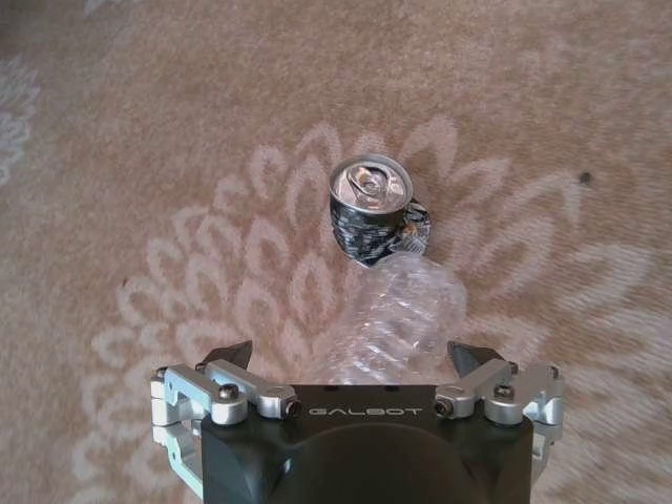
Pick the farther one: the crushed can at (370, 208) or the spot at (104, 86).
The spot at (104, 86) is further away.
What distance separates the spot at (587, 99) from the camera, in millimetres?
That's 274 mm.
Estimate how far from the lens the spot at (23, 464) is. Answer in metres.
About 0.352 m.
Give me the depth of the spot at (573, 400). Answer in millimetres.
Approximately 222 mm.
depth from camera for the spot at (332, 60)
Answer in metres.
Depth: 0.373 m.
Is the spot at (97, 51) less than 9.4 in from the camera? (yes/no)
no
